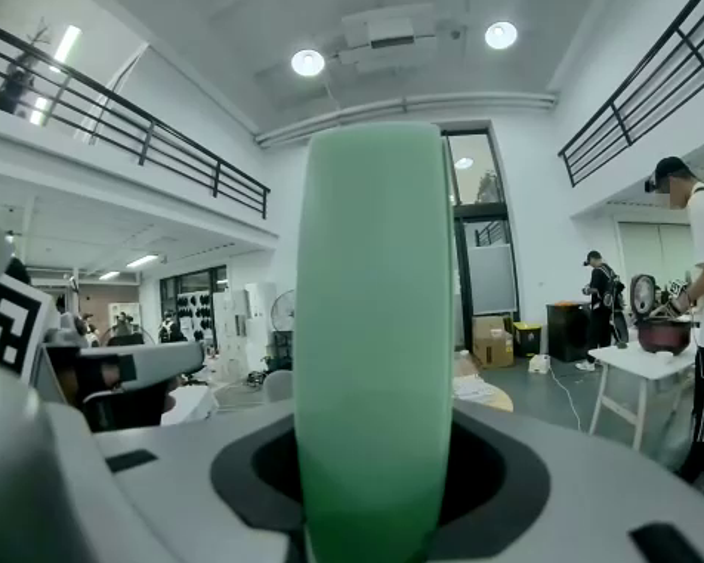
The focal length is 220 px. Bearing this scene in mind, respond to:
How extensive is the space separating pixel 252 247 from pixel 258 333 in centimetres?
159.3

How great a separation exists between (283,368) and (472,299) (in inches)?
133.24

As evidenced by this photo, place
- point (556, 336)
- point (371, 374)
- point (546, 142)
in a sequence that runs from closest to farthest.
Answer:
point (371, 374) < point (556, 336) < point (546, 142)

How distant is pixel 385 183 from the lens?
0.334ft

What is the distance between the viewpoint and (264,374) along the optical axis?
314.3cm

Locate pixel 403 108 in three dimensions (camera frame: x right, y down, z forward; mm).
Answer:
(805, -3101, 3337)

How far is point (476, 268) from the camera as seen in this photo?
3.371m

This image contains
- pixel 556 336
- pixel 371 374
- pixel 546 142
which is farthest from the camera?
pixel 546 142

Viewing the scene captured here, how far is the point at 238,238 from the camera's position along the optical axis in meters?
3.420

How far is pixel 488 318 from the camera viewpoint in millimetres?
2979

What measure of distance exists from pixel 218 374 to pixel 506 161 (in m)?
6.619

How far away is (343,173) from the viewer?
0.351ft

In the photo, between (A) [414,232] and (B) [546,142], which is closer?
(A) [414,232]

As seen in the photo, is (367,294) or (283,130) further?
(283,130)

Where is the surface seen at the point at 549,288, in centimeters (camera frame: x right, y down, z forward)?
(313.7, 9.8, 273.0)

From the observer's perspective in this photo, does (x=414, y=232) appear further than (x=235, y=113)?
No

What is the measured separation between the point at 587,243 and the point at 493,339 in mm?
2513

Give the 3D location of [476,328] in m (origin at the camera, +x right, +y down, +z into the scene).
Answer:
(1.840, 0.707, 2.926)

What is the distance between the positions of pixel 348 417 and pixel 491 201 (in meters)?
4.324

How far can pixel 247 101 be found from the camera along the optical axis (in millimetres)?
3511

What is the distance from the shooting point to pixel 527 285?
286.3 cm

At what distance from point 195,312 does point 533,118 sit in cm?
863.4

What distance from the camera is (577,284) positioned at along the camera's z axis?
2548 mm
